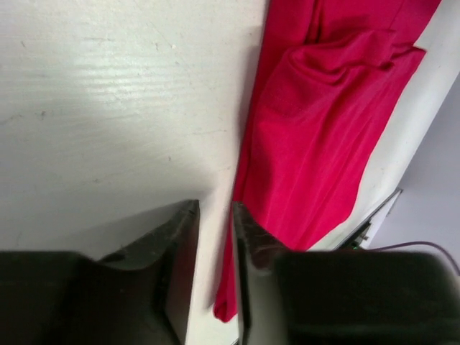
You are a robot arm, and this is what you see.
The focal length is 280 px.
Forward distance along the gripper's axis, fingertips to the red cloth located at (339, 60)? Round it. 6 centimetres
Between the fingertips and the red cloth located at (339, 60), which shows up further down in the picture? the fingertips
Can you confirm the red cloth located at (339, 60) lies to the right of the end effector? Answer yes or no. yes
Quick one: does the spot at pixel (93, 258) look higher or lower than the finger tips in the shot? lower
